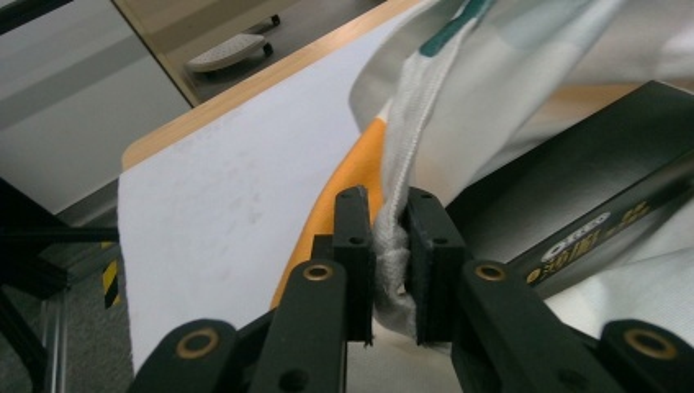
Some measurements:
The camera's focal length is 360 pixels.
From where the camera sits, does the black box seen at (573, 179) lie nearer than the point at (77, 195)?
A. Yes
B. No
A.
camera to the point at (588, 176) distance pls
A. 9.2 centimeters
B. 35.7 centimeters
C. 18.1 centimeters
C.
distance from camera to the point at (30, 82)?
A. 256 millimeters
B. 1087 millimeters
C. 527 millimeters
B.
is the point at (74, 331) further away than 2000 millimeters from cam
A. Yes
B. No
B.
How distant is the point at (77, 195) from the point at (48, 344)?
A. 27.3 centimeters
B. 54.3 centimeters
B.
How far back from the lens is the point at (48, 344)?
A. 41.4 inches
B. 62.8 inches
A.
